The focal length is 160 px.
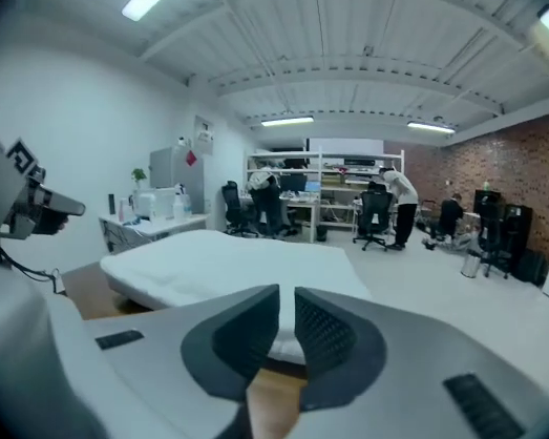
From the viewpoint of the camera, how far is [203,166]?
193.7 cm

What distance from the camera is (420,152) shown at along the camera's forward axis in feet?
11.742

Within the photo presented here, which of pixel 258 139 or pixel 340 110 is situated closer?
pixel 340 110

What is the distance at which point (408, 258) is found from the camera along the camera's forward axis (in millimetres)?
1937

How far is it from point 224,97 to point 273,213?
2.413 meters

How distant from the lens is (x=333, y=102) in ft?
8.517

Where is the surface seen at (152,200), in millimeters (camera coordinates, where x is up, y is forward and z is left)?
(133, 1012, 904)

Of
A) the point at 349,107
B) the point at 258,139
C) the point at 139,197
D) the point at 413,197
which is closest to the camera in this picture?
the point at 139,197

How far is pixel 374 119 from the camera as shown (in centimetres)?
274.6

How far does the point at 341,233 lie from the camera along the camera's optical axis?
3208mm

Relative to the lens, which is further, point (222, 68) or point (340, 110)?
point (340, 110)

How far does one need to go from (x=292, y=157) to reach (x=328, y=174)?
3.408 feet

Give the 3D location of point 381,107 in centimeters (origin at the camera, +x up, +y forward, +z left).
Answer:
(231.3, 239.7, -220.3)

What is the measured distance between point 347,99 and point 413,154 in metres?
3.621

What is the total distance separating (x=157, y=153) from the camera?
1577 mm

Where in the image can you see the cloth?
(219, 258)

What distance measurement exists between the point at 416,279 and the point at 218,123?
12.572 ft

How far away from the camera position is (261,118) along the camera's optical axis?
3.531 metres
